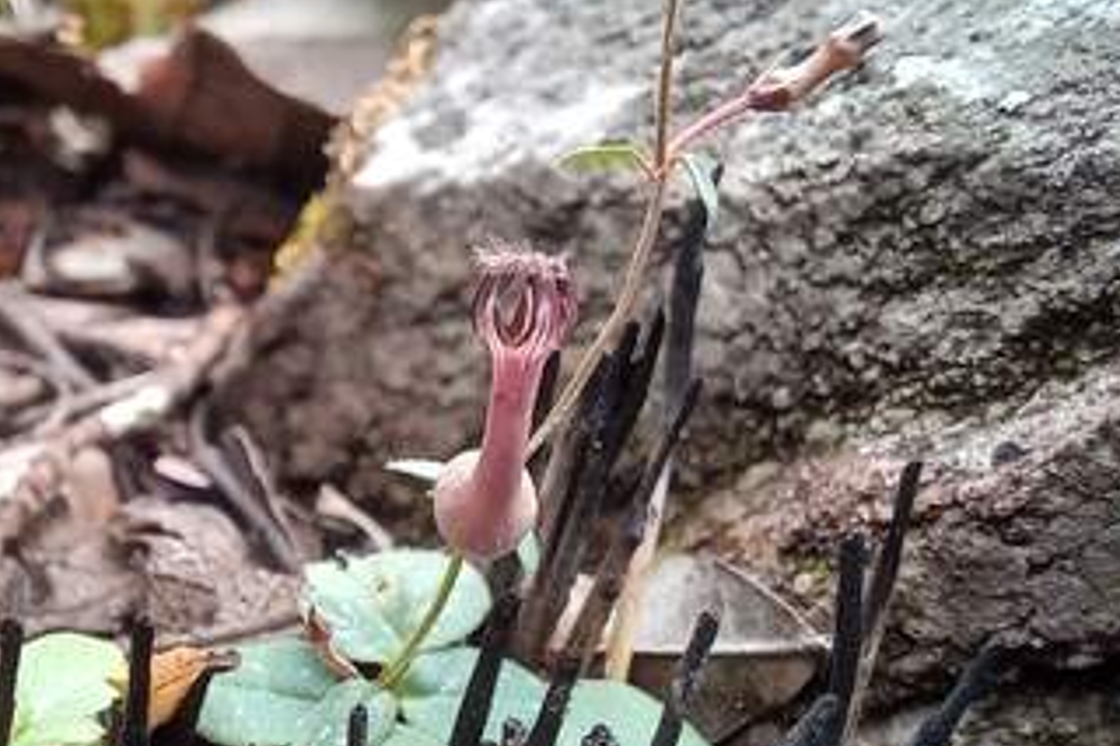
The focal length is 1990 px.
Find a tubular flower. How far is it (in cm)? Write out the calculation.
Location: (519, 362)
Opposite edges: (477, 558), (533, 253)
Apparent size = sqrt((533 - 477)^2 + (558 - 253)^2) = 310 px
Physical size ≈ 2.3 cm
Depth = focal length * physical size / apparent size = 1990 * 2.3 / 310 = 14.8 cm
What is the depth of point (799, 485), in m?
0.186
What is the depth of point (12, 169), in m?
0.300
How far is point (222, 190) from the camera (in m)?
0.293
